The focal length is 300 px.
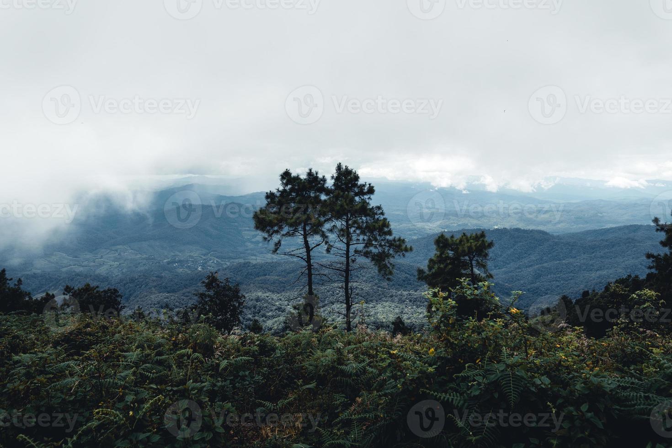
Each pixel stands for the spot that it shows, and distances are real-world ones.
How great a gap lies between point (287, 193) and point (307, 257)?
4.25 metres

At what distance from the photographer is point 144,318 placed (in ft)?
41.2

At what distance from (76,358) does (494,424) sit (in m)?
8.15

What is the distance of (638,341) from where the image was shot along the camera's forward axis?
5.51 metres

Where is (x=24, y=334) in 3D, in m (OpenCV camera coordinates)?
(-7.98, 2.83, 7.68)

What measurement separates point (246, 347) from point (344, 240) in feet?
37.3

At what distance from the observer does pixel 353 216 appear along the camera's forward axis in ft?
60.1

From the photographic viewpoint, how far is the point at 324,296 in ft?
247

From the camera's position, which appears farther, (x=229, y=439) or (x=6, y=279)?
(x=6, y=279)

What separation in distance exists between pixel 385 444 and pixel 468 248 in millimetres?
27130

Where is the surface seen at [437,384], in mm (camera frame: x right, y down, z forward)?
(1342, 2123, 3975)

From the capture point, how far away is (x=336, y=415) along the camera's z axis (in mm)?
5477

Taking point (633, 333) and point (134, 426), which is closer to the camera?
point (134, 426)

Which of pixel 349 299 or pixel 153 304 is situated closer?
pixel 349 299

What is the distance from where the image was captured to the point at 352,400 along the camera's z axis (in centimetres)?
585

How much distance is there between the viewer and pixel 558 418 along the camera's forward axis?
125 inches

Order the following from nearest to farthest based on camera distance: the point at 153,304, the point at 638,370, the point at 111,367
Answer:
the point at 638,370 → the point at 111,367 → the point at 153,304

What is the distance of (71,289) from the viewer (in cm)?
3138

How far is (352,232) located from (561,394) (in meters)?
15.1

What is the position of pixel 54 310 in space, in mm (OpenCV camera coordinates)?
(-13732, 4221, 14617)

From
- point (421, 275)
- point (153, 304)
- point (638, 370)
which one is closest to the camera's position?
point (638, 370)

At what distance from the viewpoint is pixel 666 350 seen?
491 centimetres

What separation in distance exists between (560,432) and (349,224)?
15469mm
